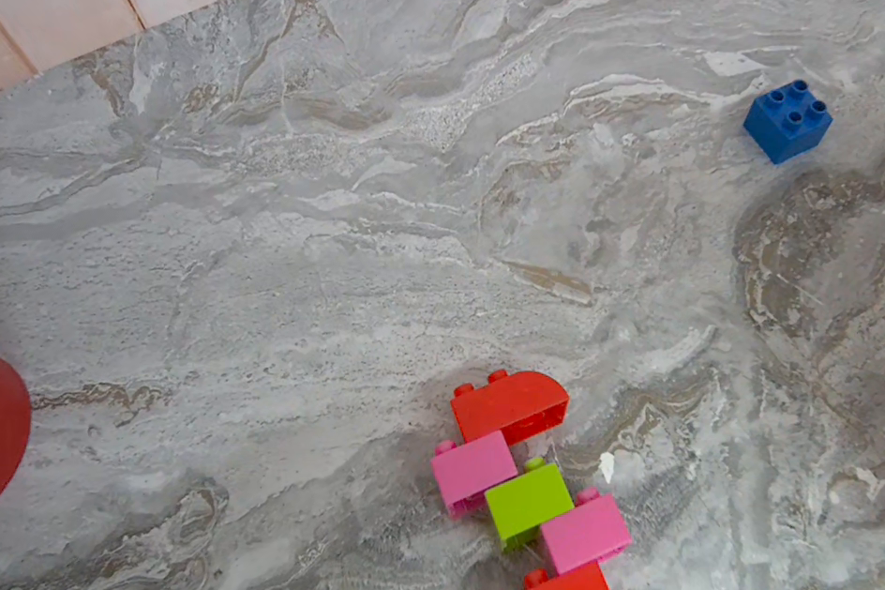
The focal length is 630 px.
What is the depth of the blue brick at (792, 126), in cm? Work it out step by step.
True span ≈ 4.0 cm
Edges: (764, 93), (812, 149)
Span in pixels = sqrt((812 - 764)^2 + (149 - 93)^2) = 74 px
Depth = focal length * true span / span in pixels = 630 * 4.0 / 74 = 34.1 cm
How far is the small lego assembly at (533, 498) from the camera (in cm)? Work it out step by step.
True span ≈ 3.2 cm
Edges: (495, 525), (563, 478)
Span in pixels = sqrt((563 - 495)^2 + (525 - 478)^2) = 83 px
Depth = focal length * true span / span in pixels = 630 * 3.2 / 83 = 24.3 cm
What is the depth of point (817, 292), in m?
0.324
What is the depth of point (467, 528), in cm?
27.7
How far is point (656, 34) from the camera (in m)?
0.402
